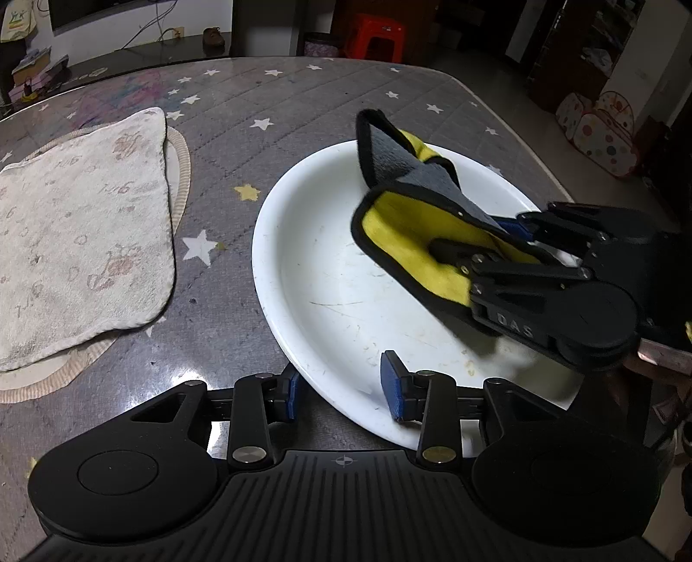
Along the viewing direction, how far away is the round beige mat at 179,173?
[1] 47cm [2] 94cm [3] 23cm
[3]
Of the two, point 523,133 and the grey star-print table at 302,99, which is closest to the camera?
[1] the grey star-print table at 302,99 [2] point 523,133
[1]
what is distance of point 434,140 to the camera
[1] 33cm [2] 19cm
[1]
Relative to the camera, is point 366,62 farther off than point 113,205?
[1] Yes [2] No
[1]
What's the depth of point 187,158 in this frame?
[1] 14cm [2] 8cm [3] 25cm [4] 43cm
[3]
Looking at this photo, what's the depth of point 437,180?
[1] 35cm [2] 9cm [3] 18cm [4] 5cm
[3]
